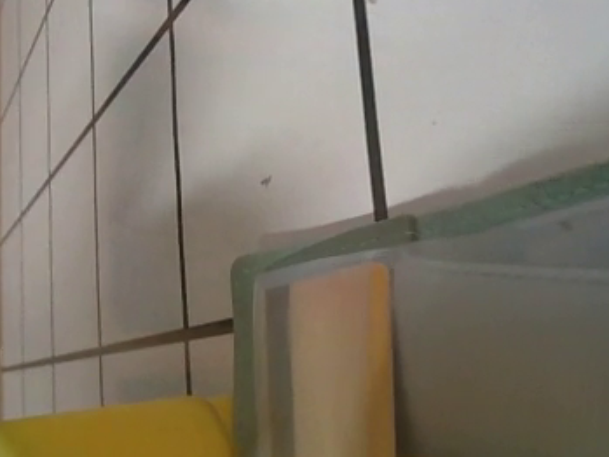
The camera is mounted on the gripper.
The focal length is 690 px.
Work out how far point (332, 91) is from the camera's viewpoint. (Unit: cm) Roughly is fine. 14
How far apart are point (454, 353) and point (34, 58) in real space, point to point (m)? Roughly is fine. 0.41
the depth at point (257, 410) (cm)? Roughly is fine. 15
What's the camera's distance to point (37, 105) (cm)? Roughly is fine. 43
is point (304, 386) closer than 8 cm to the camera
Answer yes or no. No.
